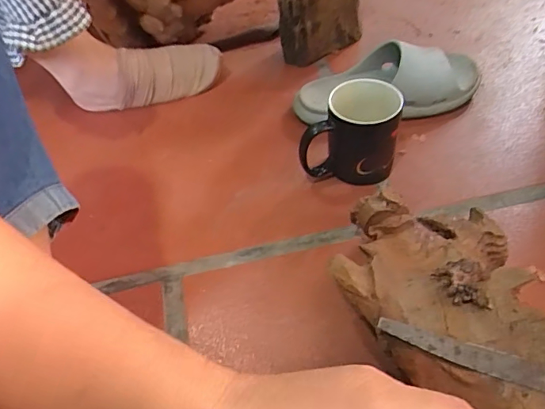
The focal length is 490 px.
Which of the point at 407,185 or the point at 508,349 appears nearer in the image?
the point at 508,349

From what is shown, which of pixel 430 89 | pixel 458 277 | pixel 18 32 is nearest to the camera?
pixel 458 277

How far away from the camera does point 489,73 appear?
0.673m

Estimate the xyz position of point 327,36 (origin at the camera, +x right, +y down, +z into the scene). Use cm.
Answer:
(8.1, -24.8, 72.7)

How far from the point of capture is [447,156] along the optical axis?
592 mm

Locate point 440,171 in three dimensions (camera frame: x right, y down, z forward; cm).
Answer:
(19.8, -3.9, 57.9)

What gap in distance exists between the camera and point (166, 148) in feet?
2.138

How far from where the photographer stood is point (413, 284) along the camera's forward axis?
0.392 metres

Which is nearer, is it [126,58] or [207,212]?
[207,212]

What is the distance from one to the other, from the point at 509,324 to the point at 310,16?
1.607 ft

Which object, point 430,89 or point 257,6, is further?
point 257,6

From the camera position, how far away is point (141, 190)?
0.607 meters

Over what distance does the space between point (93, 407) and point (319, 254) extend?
0.377 m

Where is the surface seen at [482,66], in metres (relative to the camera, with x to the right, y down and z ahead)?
(0.290, -0.190, 0.679)

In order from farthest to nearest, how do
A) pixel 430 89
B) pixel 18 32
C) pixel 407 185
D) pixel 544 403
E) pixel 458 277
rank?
pixel 430 89, pixel 407 185, pixel 18 32, pixel 458 277, pixel 544 403

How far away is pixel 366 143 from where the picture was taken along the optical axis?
0.527 meters

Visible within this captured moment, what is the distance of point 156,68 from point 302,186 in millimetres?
271

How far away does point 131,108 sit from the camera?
2.332ft

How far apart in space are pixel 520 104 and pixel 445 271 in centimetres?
37.1

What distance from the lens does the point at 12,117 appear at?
320mm

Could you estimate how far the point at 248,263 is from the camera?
53.2 cm

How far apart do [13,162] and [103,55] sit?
0.380m

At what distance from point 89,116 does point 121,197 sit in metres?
0.184
